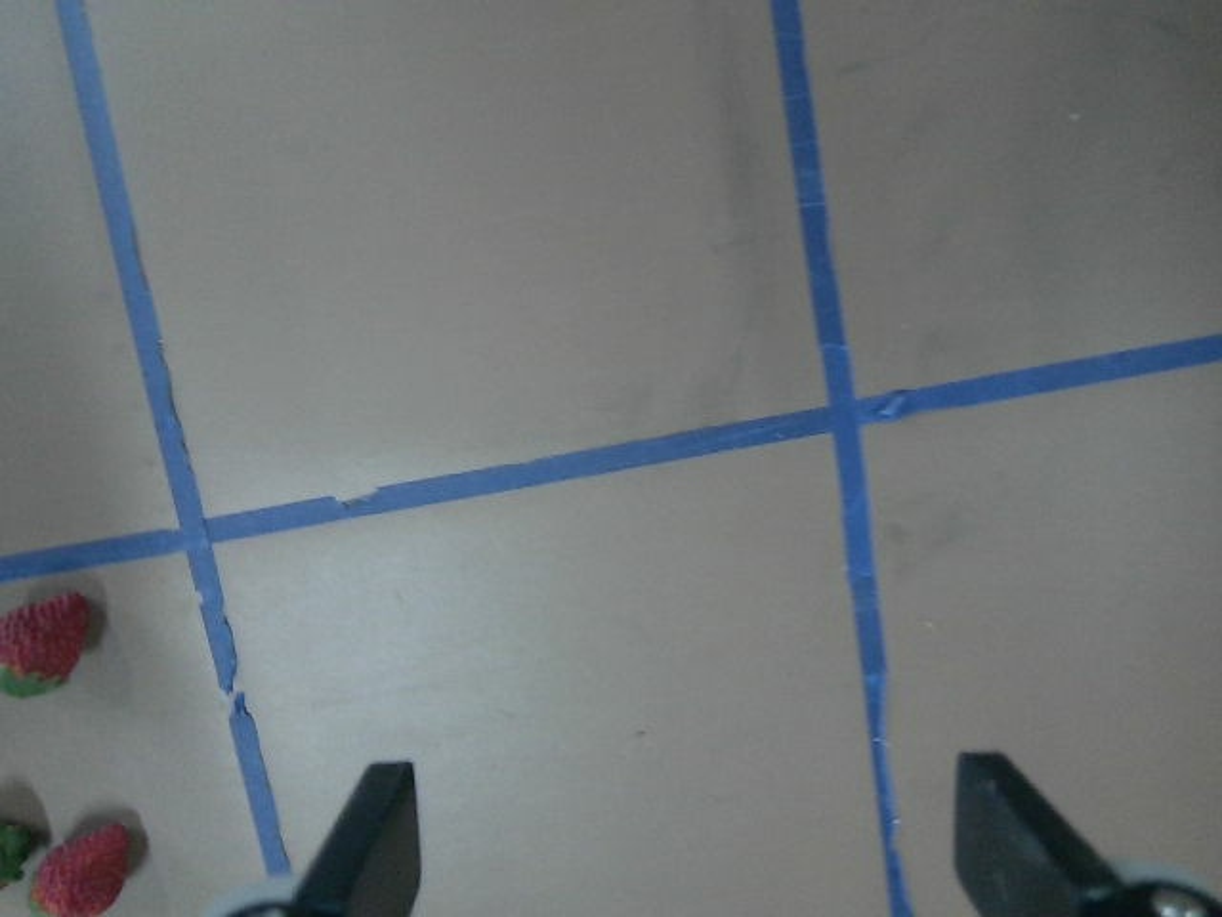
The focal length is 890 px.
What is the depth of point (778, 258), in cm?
31.7
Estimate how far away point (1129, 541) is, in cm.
33.4
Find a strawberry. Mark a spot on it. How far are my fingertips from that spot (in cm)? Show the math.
Where the fingertips would meet: pixel (680, 781), depth: about 16.0 cm
Strawberry: pixel (44, 631), depth: about 31.4 cm
Forward = object depth - fingertip depth = 31.4 - 16.0 = 15.4 cm
Right of the fingertips: about -21.5 cm
Down from the fingertips: about 0.2 cm
Total distance = sqrt(forward^2 + right^2 + down^2) = sqrt(15.4^2 + (-21.5)^2 + 0.2^2) = 26.4 cm
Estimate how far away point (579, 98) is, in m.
0.308
